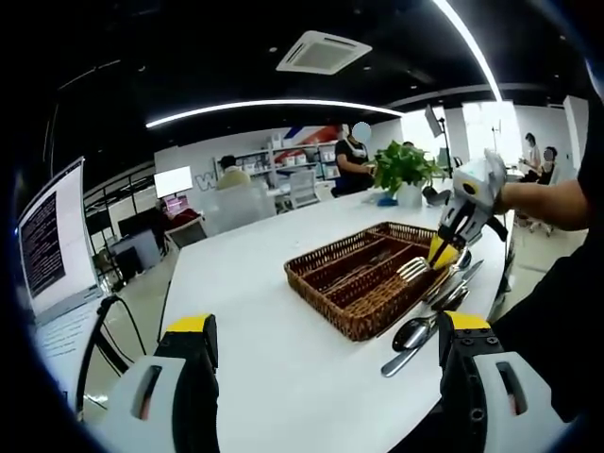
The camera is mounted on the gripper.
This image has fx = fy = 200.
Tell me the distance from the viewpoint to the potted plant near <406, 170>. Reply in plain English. It's 816mm away.
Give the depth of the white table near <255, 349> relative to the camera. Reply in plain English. It's 255mm away.
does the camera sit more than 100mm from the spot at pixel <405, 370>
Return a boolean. true
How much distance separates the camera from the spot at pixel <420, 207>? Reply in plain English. The camera is 841mm from the spot at pixel <420, 207>.
